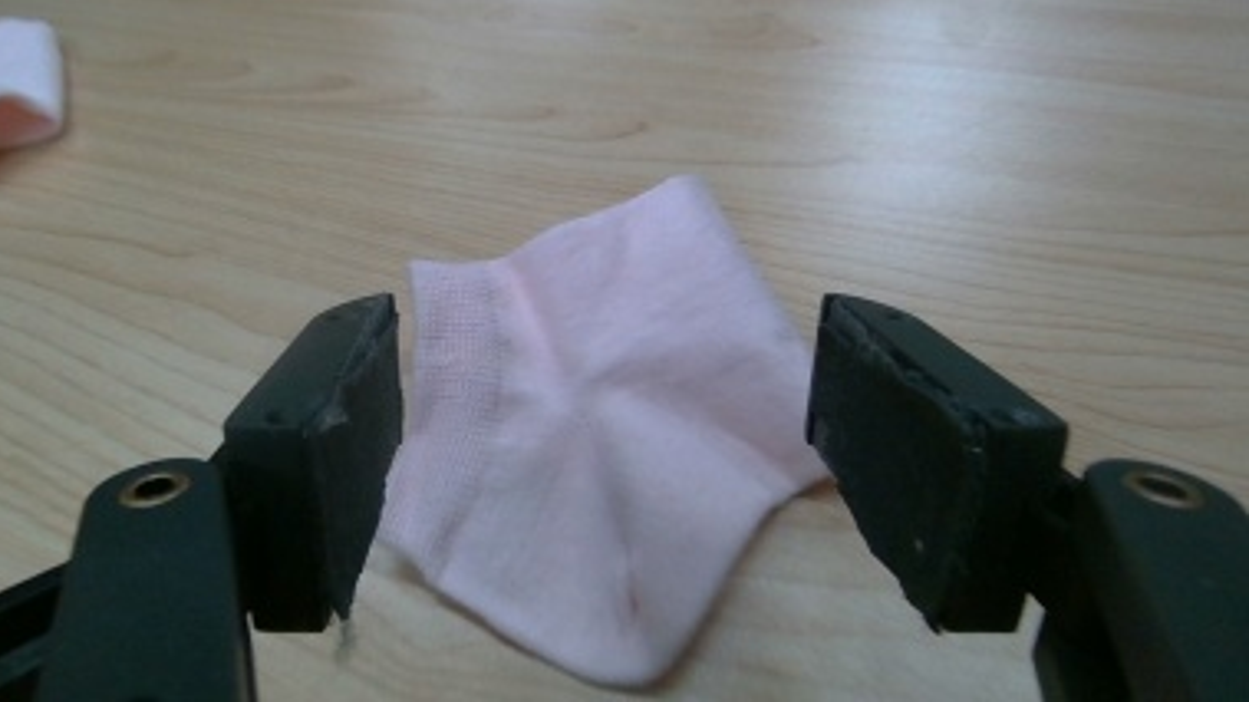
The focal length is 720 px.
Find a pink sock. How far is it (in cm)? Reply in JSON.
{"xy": [604, 449], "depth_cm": 16.5}
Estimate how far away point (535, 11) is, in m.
0.294
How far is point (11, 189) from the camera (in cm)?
25.7
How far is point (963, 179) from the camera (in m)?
0.207
